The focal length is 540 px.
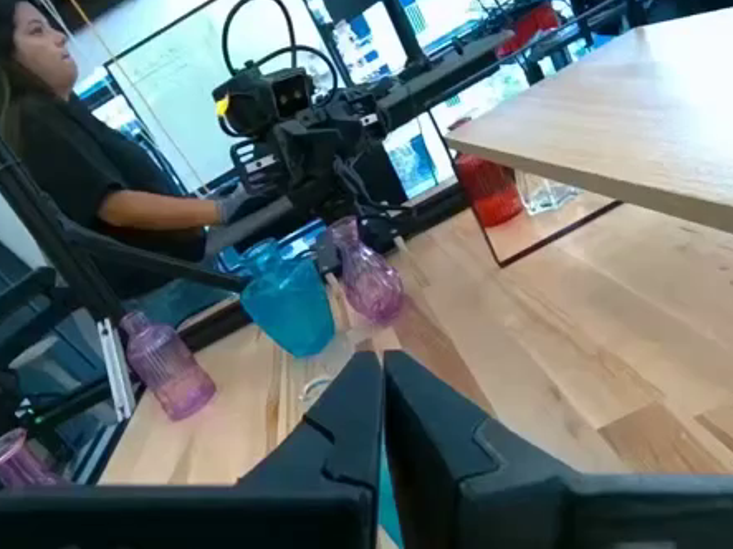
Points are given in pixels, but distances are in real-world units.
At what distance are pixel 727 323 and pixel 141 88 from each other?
3.40 metres

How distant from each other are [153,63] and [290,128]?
300.0 cm

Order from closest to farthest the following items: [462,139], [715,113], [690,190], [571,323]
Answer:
[690,190] < [715,113] < [571,323] < [462,139]

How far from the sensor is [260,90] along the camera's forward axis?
59.7cm

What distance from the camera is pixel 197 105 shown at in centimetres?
319.4

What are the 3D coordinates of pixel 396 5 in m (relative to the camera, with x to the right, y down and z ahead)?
(0.082, -0.759, 1.525)

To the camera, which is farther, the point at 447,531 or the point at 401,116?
the point at 401,116

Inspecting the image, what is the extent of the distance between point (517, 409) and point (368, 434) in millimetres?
321

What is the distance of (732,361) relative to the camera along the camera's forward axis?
12.52 inches

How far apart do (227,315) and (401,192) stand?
1.695 ft

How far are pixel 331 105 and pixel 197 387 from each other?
0.35m

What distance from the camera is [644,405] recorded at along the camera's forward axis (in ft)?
1.05

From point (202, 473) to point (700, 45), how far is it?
1.656ft

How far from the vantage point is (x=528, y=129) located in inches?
14.91

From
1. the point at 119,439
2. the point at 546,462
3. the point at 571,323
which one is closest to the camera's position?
the point at 546,462

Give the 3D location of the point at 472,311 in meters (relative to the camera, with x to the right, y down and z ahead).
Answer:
(0.097, 0.035, 0.506)

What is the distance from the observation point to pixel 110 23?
299.9 cm

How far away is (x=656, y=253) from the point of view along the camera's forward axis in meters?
0.45

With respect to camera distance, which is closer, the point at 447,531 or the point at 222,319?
the point at 447,531

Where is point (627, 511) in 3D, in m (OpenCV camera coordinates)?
(0.017, 0.016, 0.036)

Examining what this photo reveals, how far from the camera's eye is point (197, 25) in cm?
303.5

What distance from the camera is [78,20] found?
9.799 ft
